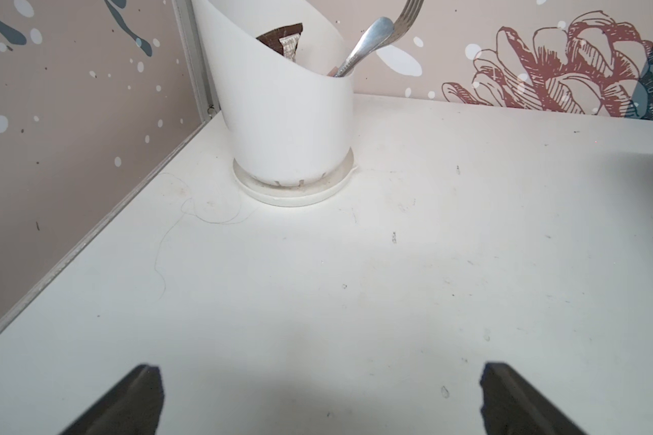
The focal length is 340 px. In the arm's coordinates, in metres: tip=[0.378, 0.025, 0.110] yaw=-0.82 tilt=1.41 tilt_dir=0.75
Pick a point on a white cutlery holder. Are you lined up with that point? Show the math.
White cutlery holder: pixel (279, 95)
Spot straight below the gripper: below the image
Error right in the image ≈ -0.029 m
Error up in the image ≈ 0.174 m
Image right, in the arm's axes = (cos(yaw), sin(yaw)) = (cos(-0.82), sin(-0.82)) = (0.682, -0.731)
Image up, in the arm's axes = (-sin(yaw), cos(yaw)) = (0.731, 0.682)
Move = error right × image right + error up × image up = -0.029 × (0.682, -0.731) + 0.174 × (0.731, 0.682) = (0.107, 0.140) m
Goal = tip + move = (0.378, 0.025) + (0.107, 0.140) = (0.485, 0.165) m
Distance to move = √(0.107² + 0.140²) = 0.176 m
Lined up (within 0.02 m)? 0.176 ≥ 0.02, so no
